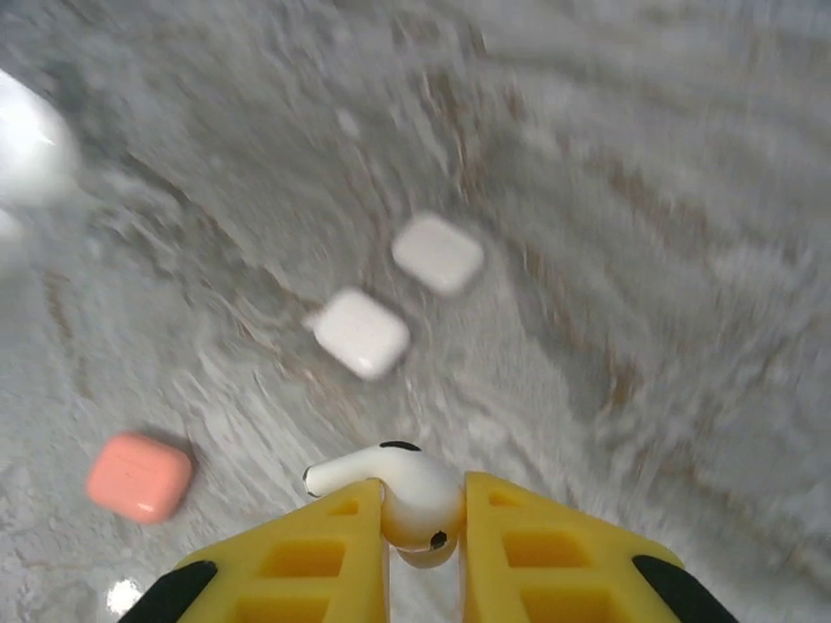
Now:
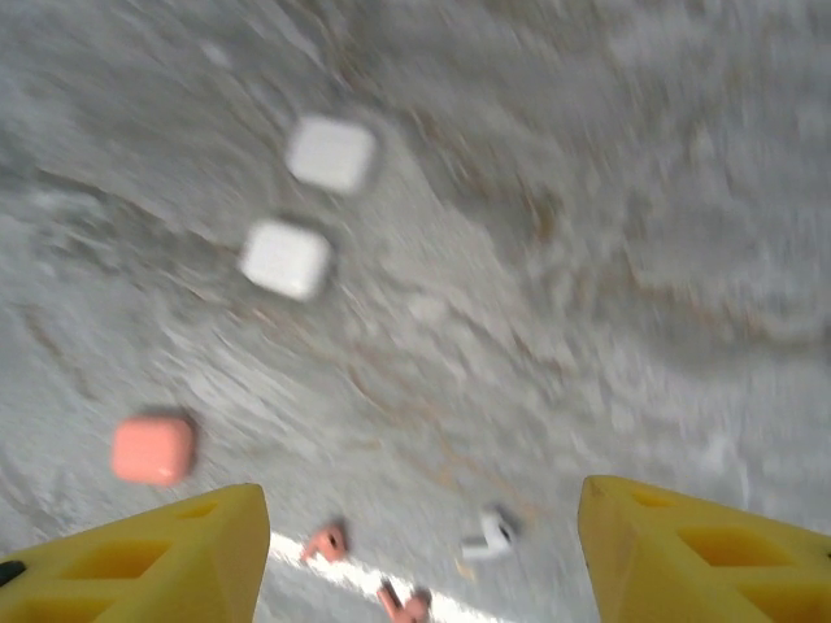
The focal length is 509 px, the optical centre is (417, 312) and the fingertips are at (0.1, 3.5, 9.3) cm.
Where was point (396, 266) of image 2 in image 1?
[467, 379]
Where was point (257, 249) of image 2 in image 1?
[333, 311]
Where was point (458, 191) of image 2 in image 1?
[547, 332]
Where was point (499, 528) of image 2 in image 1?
out of view
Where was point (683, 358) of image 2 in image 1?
[728, 566]
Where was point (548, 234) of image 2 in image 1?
[622, 402]
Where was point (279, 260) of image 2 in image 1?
[353, 330]
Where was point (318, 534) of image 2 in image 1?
out of view
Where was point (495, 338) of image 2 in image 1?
[547, 483]
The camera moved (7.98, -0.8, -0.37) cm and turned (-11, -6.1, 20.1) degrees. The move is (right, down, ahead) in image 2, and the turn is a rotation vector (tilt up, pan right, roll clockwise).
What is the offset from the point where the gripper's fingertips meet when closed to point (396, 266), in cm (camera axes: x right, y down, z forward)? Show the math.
In image 1: (467, 379)
Lens distortion: small
With the camera's turn undone = (467, 379) rotated by (11, 6.1, -20.1) degrees = (525, 252)
Parallax in x = 525 − 396 = 129 px
Pixels from centre = 525 − 417 = 108 px
Depth = (focal length × move right − pixels from centre × move ahead) ÷ parallax = (509 × 7.98 − 108 × (-0.37)) ÷ 129 = (4061.82 − (-39.96)) ÷ 129 = 4101.78 ÷ 129 = 31.8 cm
Right of the camera = (x − centre x) × depth ÷ focal length = (396 − 417) × 31.8 ÷ 509 = -1.3 cm
Down from the camera = (y − centre y) × depth ÷ focal length = (266 − 312) × 31.8 ÷ 509 = -2.9 cm
Offset = (right, down, depth) − fingertips = (-1.3, -2.9, 31.8) − (0.1, 3.5, 9.3) = (-1.4, -6.4, 22.5) cm
Between the fingers? no
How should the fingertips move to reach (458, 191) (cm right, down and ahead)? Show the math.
In image 1: (547, 332)
Lens distortion: small
With the camera's turn undone = (547, 332) rotated by (11, 6.1, -20.1) degrees = (590, 176)
Parallax in x = 590 − 458 = 132 px
Pixels from centre = 590 − 417 = 173 px
Depth = (focal length × move right − pixels from centre × move ahead) ÷ parallax = (509 × 7.98 − 173 × (-0.37)) ÷ 132 = (4061.82 − (-64.01)) ÷ 132 = 4125.83 ÷ 132 = 31.3 cm
Right of the camera = (x − centre x) × depth ÷ focal length = (458 − 417) × 31.3 ÷ 509 = 2.5 cm
Down from the camera = (y − centre y) × depth ÷ focal length = (191 − 312) × 31.3 ÷ 509 = -7.4 cm
Offset = (right, down, depth) − fingertips = (2.5, -7.4, 31.3) − (0.1, 3.5, 9.3) = (2.4, -10.9, 22.0) cm
Between the fingers? no
